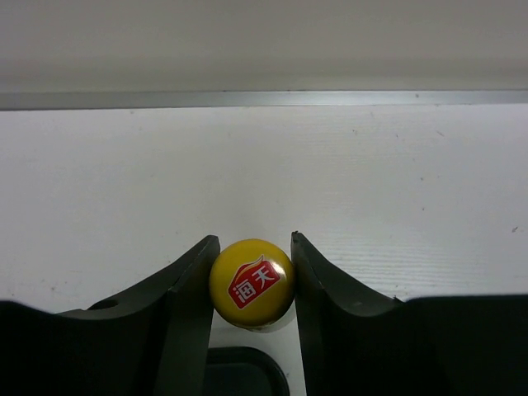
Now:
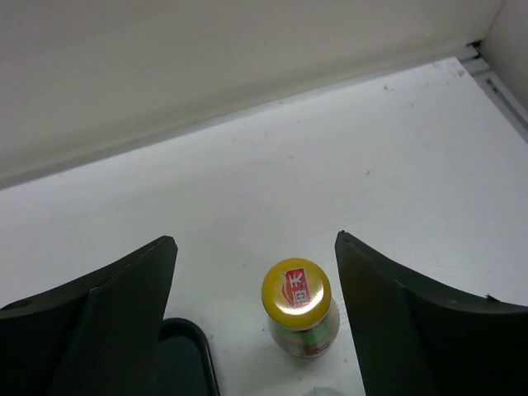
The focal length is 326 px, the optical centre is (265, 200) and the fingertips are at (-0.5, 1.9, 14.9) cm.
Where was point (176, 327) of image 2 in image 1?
[248, 356]
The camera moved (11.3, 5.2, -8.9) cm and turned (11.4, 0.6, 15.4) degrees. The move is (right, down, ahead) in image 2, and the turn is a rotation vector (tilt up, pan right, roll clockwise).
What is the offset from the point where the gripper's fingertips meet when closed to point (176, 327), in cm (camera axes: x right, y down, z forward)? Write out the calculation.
Match in image 1: (248, 356)
Lens distortion: small
With the camera's turn undone = (248, 356) rotated by (-11.4, -0.6, -15.4) degrees = (299, 444)
Disparity in x = 299 - 176 = 123 px
Pixels from centre = 299 - 265 = 34 px
Depth = (focal length × move right - pixels from centre × move ahead) / disparity = (326 × 11.3 - 34 × (-8.9)) / 123 = (3683.8 - (-302.6)) / 123 = 3986.4 / 123 = 32.4 cm
Right of the camera ≈ -9.0 cm
Down from the camera ≈ 12.7 cm
From the fingertips = (right, down, depth) - fingertips = (-9.0, 12.7, 32.4) - (-0.5, 1.9, 14.9) = (-8.5, 10.8, 17.5) cm
Between the fingers? no
